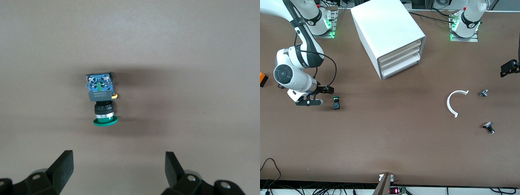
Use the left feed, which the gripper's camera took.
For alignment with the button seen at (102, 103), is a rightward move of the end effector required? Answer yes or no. No.
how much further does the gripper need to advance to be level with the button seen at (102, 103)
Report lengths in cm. Around 7.5 centimetres.
